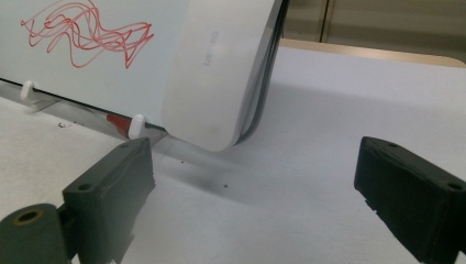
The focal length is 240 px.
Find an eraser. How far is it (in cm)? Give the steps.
Pixel: (220, 70)
Opposite edges: (174, 57), (257, 78)
Span in pixels = √((257 − 174)² + (78 − 57)²) = 86 px
Real span ≈ 5.9 cm
Distance = focal length × real span ÷ span in pixels = 240 × 5.9 ÷ 86 = 16.5 cm
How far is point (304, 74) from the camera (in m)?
0.325
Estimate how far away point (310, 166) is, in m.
0.197
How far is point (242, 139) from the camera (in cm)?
17.6
